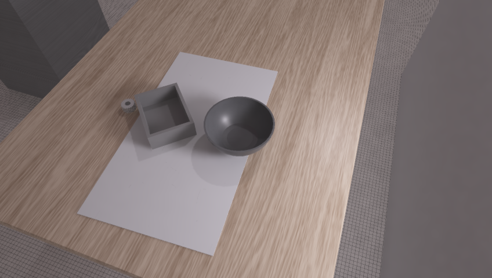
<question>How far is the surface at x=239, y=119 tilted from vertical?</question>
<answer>Approximately 48°</answer>
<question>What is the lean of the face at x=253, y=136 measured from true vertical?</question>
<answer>Approximately 85°</answer>
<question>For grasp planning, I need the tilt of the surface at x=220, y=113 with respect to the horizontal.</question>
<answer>Approximately 63°</answer>
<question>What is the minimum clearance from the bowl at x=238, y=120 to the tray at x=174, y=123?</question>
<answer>Approximately 2 cm</answer>
